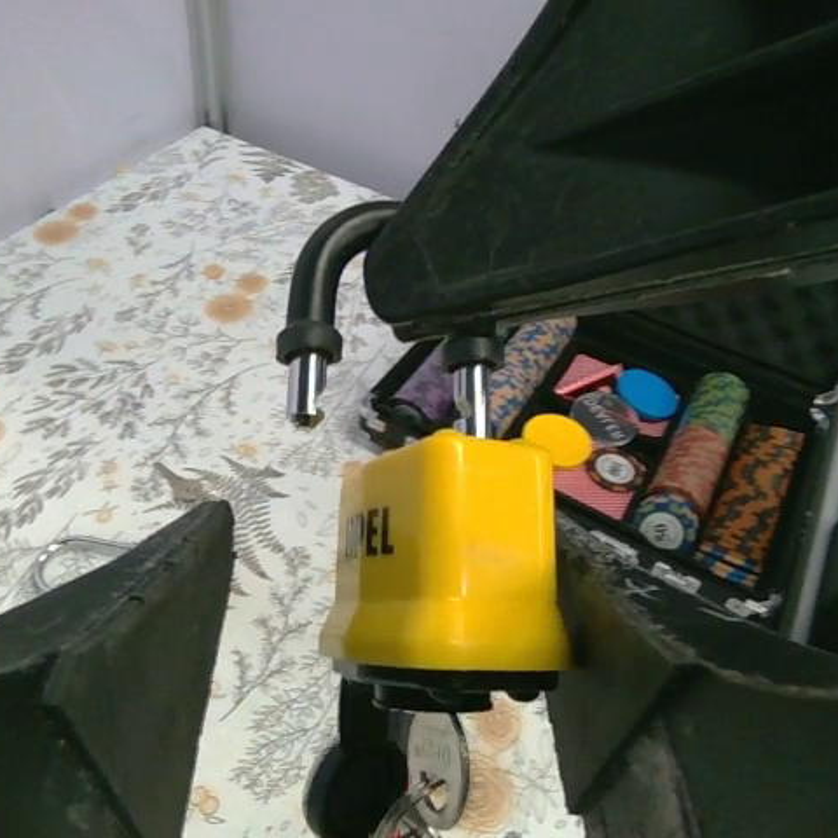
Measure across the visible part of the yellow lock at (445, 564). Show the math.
Real size ≈ 3.3 cm
Edges: (443, 671), (449, 432)
Apparent size = √((449 - 443)² + (671 - 432)²) = 239 px
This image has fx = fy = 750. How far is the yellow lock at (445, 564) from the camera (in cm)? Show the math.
Distance = focal length × real size / apparent size = 750 × 3.3 / 239 = 10.4 cm
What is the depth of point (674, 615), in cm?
8.9
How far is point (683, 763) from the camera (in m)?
0.072
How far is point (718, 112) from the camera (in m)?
0.103
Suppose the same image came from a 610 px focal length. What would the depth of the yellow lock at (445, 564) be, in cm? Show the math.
Distance = focal length × real size / apparent size = 610 × 3.3 / 239 = 8.4 cm
